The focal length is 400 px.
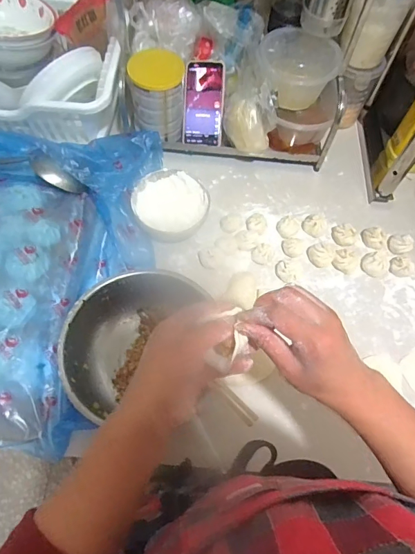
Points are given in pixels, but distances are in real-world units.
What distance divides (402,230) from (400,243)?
7.1 centimetres

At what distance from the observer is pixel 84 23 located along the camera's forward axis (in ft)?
2.49

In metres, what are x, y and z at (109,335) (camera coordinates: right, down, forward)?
(-0.156, 0.093, 0.639)

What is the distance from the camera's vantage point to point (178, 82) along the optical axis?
2.370ft

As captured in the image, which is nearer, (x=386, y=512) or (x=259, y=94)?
(x=386, y=512)

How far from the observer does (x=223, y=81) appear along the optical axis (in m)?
0.79

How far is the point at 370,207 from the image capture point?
0.82 m

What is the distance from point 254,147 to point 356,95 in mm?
261

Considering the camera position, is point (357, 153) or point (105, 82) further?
point (357, 153)

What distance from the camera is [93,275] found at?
0.69m

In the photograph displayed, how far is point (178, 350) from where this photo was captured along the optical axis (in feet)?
1.13

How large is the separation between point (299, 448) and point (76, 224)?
1.743 feet

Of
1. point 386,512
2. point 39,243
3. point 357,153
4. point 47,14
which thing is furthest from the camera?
point 357,153

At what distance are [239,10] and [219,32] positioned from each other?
0.05 m

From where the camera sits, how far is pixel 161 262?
0.72m

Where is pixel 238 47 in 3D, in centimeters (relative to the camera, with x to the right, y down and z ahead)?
(6.2, -46.2, 80.7)

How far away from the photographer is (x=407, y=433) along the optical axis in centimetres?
34.4

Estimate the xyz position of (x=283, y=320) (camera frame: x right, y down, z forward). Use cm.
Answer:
(6.3, 3.6, 33.1)

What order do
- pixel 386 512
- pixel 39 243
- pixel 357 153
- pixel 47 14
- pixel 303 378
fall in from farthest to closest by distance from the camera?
pixel 357 153, pixel 47 14, pixel 39 243, pixel 303 378, pixel 386 512

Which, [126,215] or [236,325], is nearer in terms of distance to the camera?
[236,325]

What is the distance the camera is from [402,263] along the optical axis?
0.72 meters

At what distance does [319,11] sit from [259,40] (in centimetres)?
11.6

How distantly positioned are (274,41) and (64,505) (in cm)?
77.9
